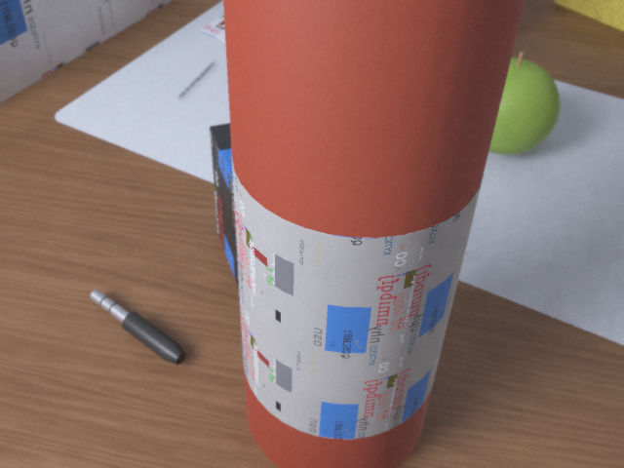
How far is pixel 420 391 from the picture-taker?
305 mm

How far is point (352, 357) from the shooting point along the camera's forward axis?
0.874ft

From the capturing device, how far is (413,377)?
29.0 centimetres

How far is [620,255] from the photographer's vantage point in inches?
17.58

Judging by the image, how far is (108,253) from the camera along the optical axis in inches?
17.15

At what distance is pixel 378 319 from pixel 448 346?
15.1cm

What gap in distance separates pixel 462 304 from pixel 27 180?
29.1 cm

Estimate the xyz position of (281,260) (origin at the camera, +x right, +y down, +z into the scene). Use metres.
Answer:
(-0.010, 0.009, 0.244)

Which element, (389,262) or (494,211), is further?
(494,211)

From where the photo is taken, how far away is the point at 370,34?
0.587ft

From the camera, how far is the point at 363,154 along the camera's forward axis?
204 mm

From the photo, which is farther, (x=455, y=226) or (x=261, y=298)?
(x=261, y=298)

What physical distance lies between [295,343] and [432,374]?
0.073 meters

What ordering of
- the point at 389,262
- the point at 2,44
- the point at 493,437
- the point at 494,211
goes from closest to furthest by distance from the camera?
the point at 389,262
the point at 493,437
the point at 494,211
the point at 2,44

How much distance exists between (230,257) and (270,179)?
0.203 m

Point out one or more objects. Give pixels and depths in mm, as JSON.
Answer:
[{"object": "plug", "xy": [142, 330], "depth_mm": 380}]

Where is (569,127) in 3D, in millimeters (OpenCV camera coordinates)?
(192, -80, 546)

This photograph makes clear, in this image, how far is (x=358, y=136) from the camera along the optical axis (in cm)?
20.0
